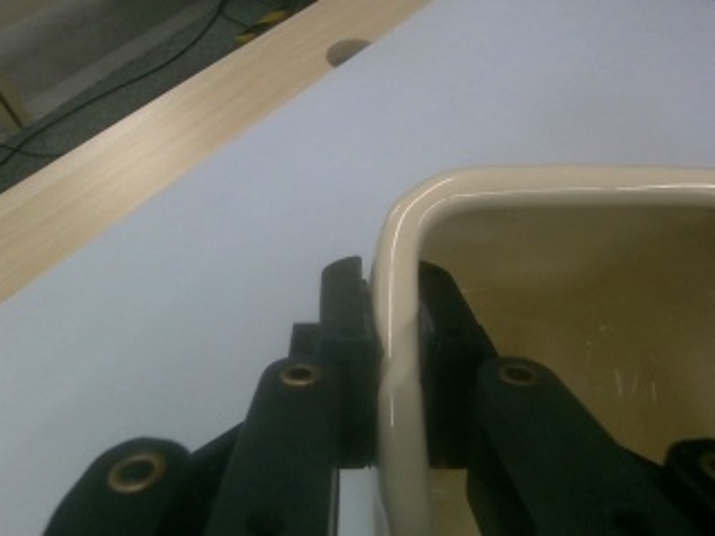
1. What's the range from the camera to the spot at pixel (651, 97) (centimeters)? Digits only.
37.2
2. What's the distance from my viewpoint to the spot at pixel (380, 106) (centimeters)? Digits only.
35.4
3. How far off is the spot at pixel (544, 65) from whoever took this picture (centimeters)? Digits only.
38.8
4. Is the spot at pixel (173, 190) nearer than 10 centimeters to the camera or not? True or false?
false
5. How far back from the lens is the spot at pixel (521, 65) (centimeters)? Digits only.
38.7
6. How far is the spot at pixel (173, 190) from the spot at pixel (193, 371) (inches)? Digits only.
4.9
